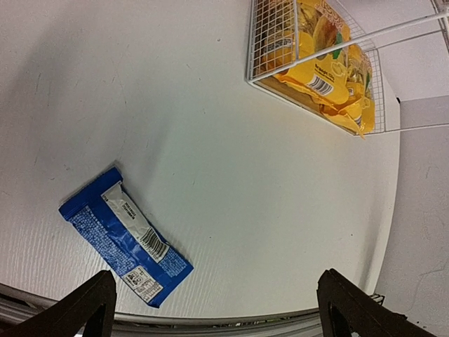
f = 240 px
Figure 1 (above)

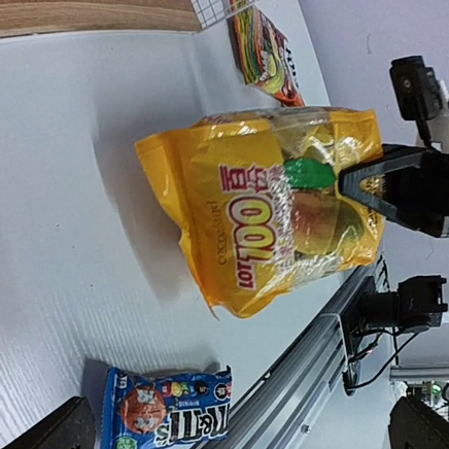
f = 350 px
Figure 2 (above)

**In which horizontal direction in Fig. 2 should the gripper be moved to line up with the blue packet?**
left

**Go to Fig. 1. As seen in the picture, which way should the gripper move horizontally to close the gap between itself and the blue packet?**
left

